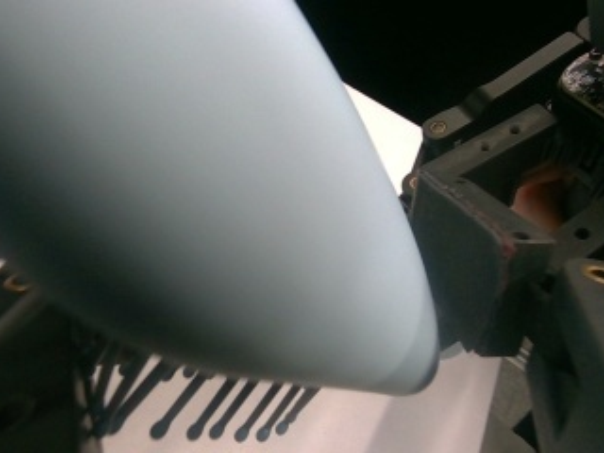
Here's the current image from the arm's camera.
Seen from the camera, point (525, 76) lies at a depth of 0.131 m.
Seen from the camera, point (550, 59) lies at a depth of 0.131 m.
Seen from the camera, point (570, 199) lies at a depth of 0.150 m.
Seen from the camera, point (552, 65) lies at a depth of 0.131 m.
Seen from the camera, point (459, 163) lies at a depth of 0.126 m.
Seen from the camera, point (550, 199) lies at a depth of 0.152 m.
